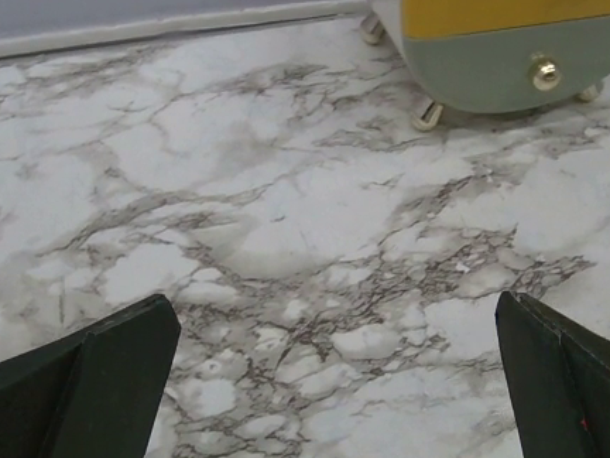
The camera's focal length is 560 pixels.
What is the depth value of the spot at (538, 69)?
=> 38.4 centimeters
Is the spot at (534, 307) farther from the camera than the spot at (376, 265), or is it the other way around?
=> The spot at (376, 265)
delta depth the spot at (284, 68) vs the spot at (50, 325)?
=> 15.3 centimeters
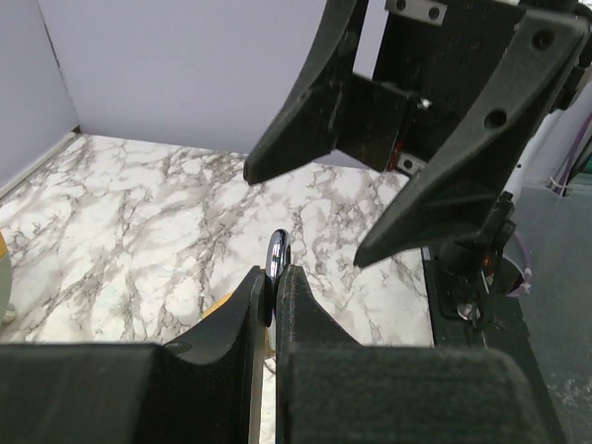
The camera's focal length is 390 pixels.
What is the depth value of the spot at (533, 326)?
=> 51.8 centimeters
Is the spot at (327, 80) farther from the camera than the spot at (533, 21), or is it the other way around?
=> The spot at (327, 80)
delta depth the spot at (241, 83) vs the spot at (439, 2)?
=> 58.0 centimeters
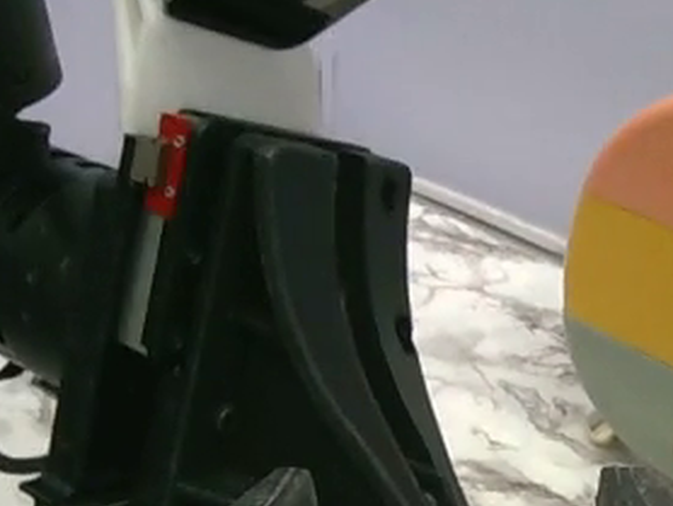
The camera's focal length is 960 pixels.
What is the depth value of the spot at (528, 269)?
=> 79.4 centimeters
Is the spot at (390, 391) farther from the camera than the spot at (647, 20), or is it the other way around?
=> The spot at (647, 20)
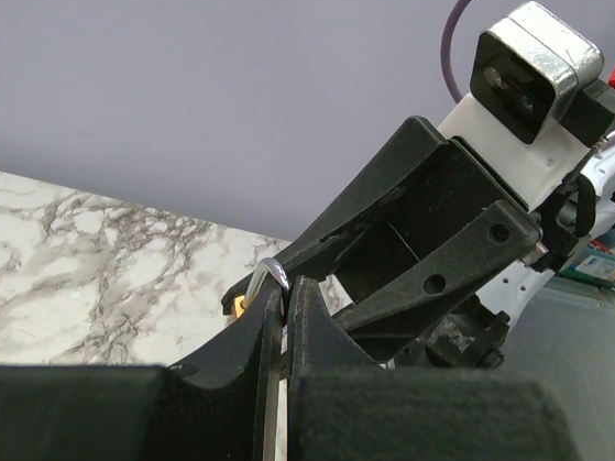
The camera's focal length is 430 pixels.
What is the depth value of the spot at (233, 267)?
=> 62.3 centimeters
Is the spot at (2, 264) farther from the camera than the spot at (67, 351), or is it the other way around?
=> The spot at (2, 264)
